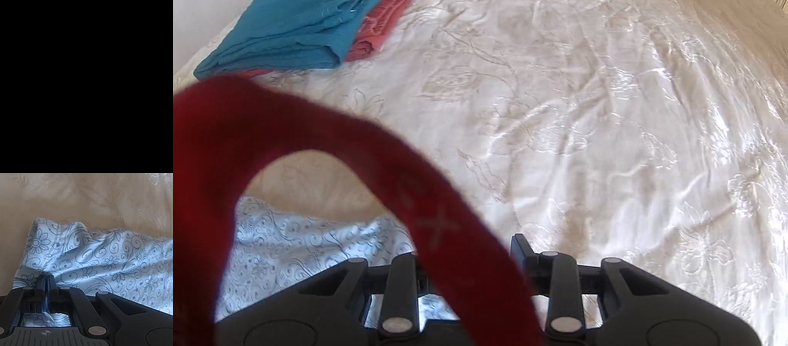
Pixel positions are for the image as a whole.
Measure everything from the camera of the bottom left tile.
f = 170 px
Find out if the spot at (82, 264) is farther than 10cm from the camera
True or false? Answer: true
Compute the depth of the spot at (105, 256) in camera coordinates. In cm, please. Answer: 14.3
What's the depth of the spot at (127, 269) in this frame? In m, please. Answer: 0.167
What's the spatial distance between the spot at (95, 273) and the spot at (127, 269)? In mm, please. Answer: 37
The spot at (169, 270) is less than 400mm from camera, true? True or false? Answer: true
